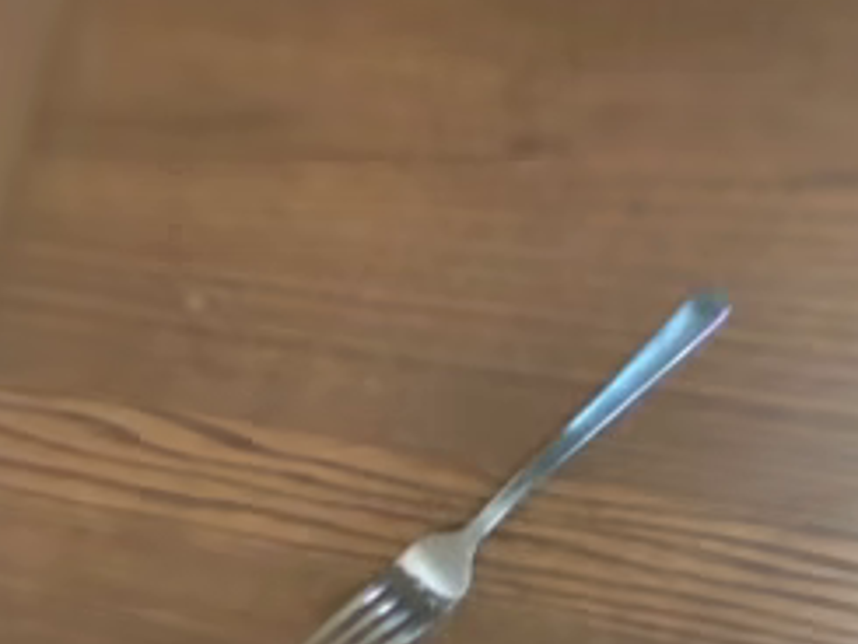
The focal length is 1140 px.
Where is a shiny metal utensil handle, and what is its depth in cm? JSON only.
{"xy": [702, 313], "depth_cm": 38.5}
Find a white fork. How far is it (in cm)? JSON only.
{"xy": [390, 617], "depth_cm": 38.5}
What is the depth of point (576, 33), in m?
0.415
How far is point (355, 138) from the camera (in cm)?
42.4
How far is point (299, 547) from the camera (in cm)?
39.6
